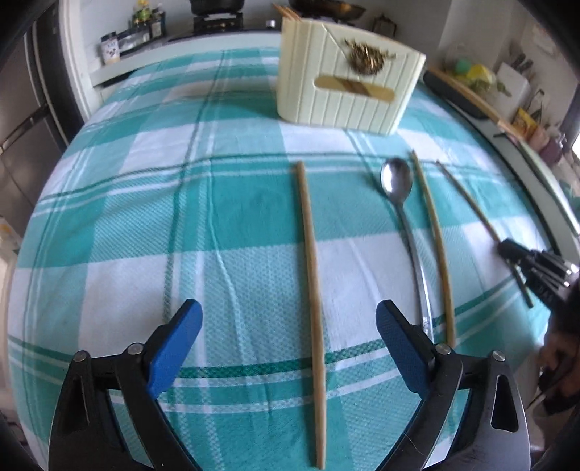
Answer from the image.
- depth to the cream ribbed utensil box @ (344, 94): 20.1 centimeters
- nearest pick (the spot at (147, 173), the spot at (334, 322)): The spot at (334, 322)
- the spot at (355, 334) depth (from camera): 12.4 centimeters
- front-most of the metal spoon @ (398, 181), the spot at (169, 101): The metal spoon @ (398, 181)
